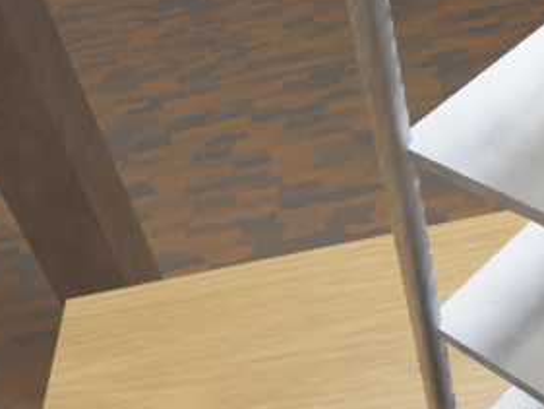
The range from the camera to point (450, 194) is 7.4ft.
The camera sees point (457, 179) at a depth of 1.4ft.
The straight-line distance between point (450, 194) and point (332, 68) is 2.5ft.
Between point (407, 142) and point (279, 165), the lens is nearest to point (407, 142).
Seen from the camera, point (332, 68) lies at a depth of 9.3ft.
